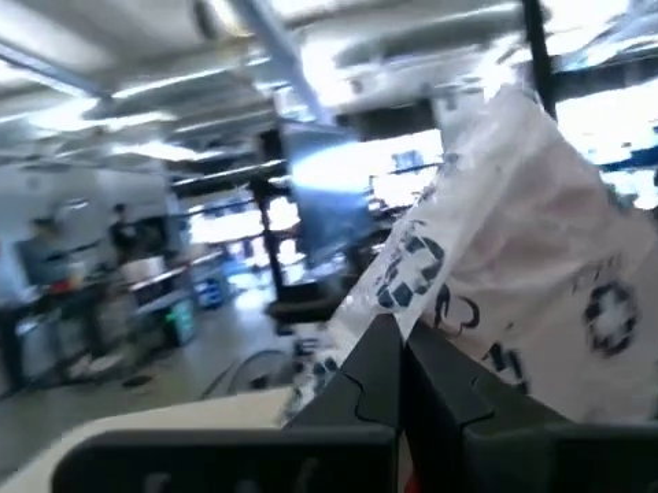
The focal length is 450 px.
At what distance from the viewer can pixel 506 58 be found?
15.570ft

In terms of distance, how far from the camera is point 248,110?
4.997 metres

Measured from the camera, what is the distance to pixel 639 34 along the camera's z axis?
12.984ft

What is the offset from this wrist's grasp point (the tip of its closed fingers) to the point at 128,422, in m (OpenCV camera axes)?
(-0.240, 0.178, 0.395)

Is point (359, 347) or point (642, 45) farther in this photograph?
point (642, 45)

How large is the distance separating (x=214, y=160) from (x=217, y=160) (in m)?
0.030

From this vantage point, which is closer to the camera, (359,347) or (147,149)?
(359,347)

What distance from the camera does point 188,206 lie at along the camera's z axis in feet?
16.345

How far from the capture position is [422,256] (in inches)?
4.18

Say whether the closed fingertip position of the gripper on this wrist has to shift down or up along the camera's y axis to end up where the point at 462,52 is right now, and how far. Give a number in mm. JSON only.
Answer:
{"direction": "up", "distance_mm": 2043}

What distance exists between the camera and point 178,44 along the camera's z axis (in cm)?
400.3

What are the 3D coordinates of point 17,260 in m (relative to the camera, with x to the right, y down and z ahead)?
(-2.972, 0.138, 4.340)

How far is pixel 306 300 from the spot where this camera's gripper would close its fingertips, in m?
1.265

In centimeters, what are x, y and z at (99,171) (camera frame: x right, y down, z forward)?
(-251.6, -82.0, 497.7)

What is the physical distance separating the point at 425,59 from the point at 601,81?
175.7cm

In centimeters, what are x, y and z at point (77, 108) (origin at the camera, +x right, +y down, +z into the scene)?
(-249.1, -136.6, 450.2)

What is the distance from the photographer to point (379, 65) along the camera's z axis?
15.515ft

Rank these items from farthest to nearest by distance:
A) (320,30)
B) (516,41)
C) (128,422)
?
1. (516,41)
2. (320,30)
3. (128,422)

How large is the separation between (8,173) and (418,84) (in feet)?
14.162

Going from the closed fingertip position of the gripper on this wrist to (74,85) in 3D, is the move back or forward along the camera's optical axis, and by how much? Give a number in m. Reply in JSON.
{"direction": "forward", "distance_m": 3.956}

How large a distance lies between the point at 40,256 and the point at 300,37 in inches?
125.85

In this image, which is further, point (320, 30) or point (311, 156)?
point (320, 30)

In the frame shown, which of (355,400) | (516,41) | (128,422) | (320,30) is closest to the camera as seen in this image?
(355,400)

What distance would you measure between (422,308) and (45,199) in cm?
542.4

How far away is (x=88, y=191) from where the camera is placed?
488.6cm

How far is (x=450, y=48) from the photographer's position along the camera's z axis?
4561 mm

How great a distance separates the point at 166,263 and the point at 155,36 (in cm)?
214.5
